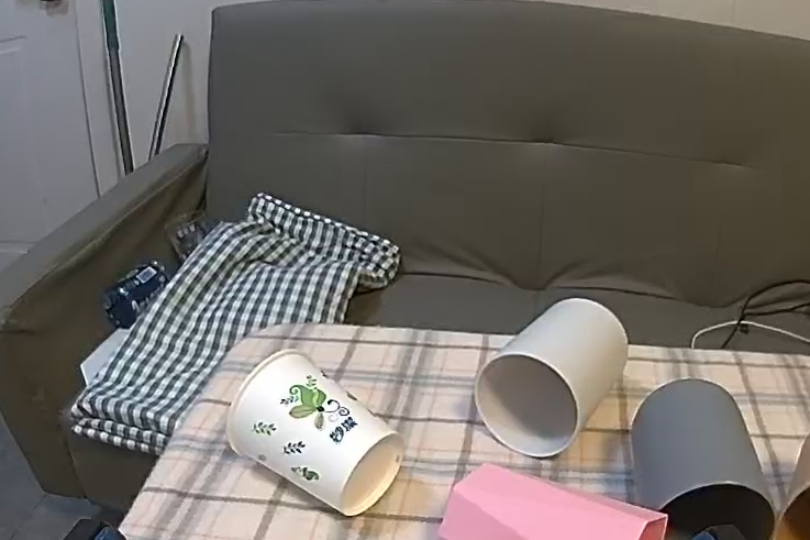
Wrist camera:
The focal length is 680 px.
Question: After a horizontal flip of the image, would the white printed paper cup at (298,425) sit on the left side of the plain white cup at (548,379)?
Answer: no

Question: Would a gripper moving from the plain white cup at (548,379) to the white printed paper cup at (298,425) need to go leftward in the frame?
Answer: yes

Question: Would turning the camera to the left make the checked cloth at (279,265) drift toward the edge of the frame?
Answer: no

